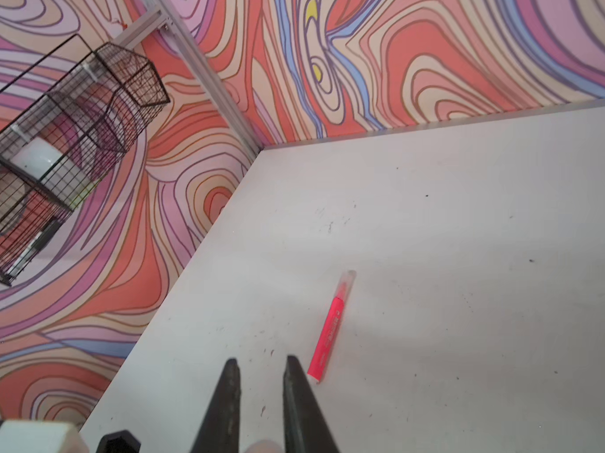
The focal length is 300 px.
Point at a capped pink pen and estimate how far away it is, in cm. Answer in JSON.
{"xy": [330, 330], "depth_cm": 37.3}
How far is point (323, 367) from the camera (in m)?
0.354
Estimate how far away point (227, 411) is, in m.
0.071
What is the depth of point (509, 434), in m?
0.242
